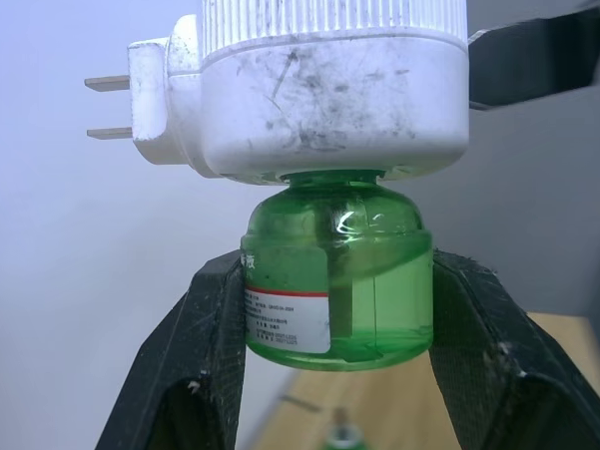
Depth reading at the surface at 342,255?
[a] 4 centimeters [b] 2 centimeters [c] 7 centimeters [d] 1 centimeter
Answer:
[c] 7 centimeters
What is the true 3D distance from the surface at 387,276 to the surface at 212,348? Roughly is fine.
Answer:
3 centimeters
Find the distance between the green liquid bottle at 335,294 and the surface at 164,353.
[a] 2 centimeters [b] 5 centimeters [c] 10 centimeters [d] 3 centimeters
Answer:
[d] 3 centimeters
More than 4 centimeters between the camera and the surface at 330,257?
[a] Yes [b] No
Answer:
[a] Yes
